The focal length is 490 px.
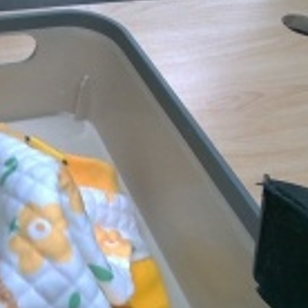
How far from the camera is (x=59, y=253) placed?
0.605 ft

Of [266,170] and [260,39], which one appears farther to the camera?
[260,39]

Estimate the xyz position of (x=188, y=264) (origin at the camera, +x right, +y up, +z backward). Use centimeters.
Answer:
(1.9, -6.5, -28.9)

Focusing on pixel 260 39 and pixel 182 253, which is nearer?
pixel 182 253

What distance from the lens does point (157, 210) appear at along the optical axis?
1.028ft

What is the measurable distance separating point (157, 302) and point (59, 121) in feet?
0.566

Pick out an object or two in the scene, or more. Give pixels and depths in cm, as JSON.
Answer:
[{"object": "cloth", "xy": [41, 275], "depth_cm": 18.0}, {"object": "bin", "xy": [206, 175], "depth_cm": 26.5}]

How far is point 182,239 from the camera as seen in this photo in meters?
0.293

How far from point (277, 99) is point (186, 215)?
231mm

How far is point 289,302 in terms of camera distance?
0.096 metres

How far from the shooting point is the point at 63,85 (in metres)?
0.371

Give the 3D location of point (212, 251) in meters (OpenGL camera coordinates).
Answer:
(0.030, -0.052, -0.267)

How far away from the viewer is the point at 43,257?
0.598 feet

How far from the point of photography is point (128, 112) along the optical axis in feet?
1.100

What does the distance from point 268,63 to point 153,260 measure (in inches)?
11.93

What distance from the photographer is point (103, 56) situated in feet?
1.158

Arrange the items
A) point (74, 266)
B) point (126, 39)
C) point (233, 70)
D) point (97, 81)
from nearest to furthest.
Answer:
point (74, 266) → point (126, 39) → point (97, 81) → point (233, 70)

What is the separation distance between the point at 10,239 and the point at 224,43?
1.304 feet
